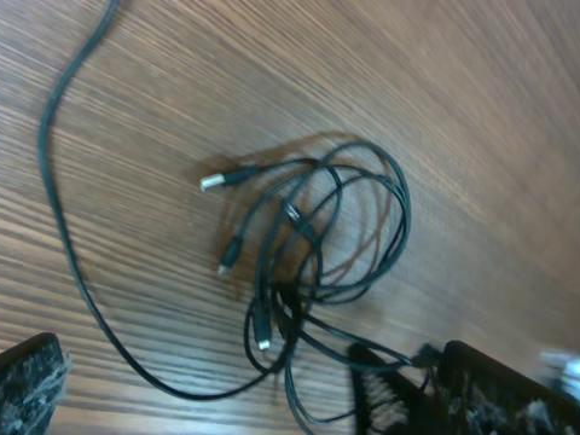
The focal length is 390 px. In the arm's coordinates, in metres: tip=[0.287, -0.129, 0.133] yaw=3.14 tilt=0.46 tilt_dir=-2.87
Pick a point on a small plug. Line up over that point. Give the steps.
Small plug: pixel (232, 251)
Going straight down, the gripper lands at: (141, 200)
Offset right in the picture ~ 0.055 m
Offset up in the picture ~ -0.041 m
Picture right, in the arm's axes = (cos(yaw), sin(yaw)) = (cos(3.14), sin(3.14)) = (-1.000, 0.002)
Picture up, in the arm's axes = (-sin(yaw), cos(yaw)) = (-0.002, -1.000)
Move = offset right * picture right + offset up * picture up = 0.055 * (-1.000, 0.002) + (-0.041) * (-0.002, -1.000) = (-0.055, 0.041) m
Target = tip + move = (0.287, -0.129) + (-0.055, 0.041) = (0.232, -0.088) m
Length of the move = sqrt((-0.055)**2 + 0.041**2) = 0.069 m
Lined up already (within 0.02 m)? 0.069 >= 0.02, so no
